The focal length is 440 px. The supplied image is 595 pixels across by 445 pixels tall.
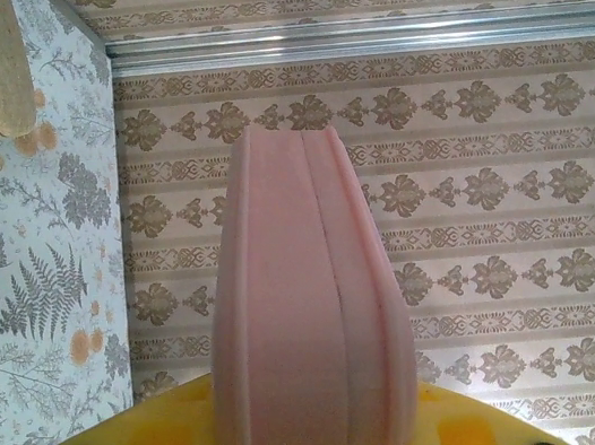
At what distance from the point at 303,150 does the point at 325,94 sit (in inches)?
25.30

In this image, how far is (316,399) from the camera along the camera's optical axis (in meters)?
0.063

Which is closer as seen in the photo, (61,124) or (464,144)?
(61,124)

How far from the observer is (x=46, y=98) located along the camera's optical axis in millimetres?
483

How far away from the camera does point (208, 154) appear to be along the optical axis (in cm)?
71.5

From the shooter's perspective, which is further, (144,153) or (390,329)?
(144,153)

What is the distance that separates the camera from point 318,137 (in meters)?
0.109

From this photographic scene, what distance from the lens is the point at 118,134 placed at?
0.722 meters

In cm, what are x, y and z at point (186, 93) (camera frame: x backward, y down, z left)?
(-72.4, -21.1, 18.1)

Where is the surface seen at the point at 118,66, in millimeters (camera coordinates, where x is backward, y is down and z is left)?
(-707, -249, 286)

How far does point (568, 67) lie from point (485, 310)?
1.361 ft

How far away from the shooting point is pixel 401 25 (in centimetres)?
69.5

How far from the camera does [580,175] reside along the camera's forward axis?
0.699 metres

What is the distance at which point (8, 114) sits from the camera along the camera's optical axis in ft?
1.214

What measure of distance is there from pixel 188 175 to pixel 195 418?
66.9 centimetres

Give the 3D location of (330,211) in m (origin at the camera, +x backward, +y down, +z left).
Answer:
(-0.086, -0.002, -0.007)

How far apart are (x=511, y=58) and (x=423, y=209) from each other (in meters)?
0.286

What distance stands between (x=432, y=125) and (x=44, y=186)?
0.554 metres

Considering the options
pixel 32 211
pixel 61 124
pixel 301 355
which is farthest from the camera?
pixel 61 124

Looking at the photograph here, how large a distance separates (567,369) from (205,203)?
0.633 meters

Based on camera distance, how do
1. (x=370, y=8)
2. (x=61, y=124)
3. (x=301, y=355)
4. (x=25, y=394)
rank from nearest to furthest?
(x=301, y=355) → (x=25, y=394) → (x=61, y=124) → (x=370, y=8)

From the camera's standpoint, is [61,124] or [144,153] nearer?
[61,124]

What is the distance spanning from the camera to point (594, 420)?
676mm
